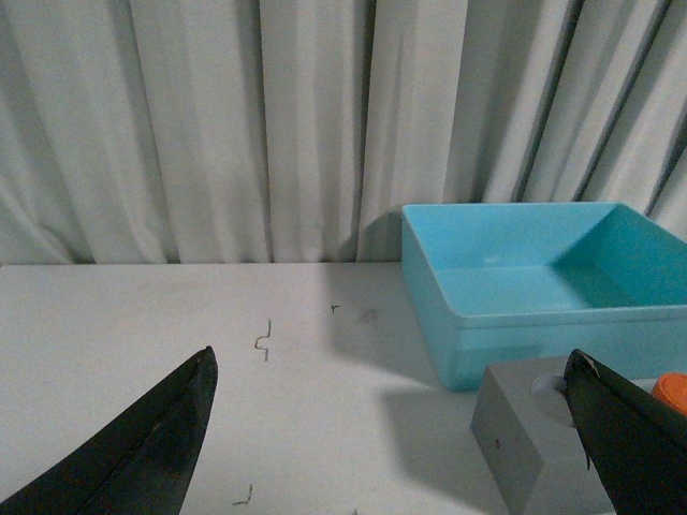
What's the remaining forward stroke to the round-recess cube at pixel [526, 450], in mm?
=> 110
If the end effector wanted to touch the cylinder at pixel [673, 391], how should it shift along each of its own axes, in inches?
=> right 9.5, then down 6.9, then forward 6.0
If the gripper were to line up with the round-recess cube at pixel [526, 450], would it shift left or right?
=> right
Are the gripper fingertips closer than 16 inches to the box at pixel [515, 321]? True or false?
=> True.
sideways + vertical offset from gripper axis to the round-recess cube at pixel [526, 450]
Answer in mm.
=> right 116, then down 185
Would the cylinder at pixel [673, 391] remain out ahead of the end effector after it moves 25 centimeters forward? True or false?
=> False.
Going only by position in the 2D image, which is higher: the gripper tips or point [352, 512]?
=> The gripper tips.
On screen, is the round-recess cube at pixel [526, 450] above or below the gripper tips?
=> Below.
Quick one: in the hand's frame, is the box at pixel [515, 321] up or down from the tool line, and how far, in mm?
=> down 154
